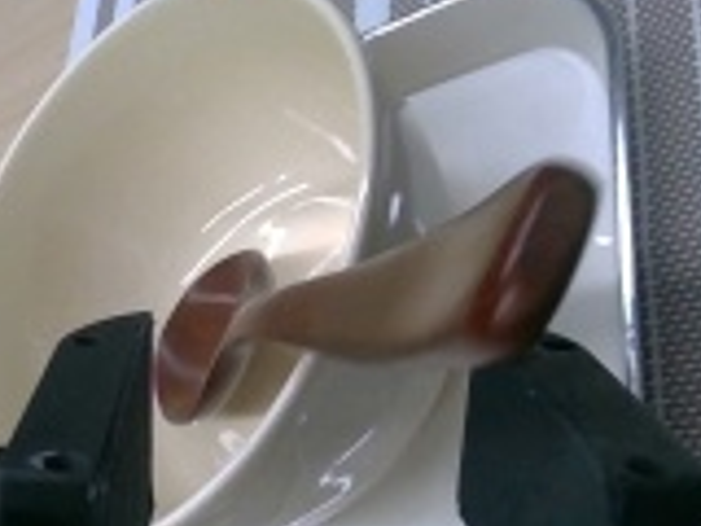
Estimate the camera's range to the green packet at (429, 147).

Can't see any green packet

Locate the brown wooden spoon and estimate the distance from the camera (cm).

(387, 300), 8.7 centimetres

Find a cream bowl and give the pixel.

(168, 208)

Give a pixel on the square white plate, and its distance along the optical axis in cm.

(519, 76), 22.5 centimetres

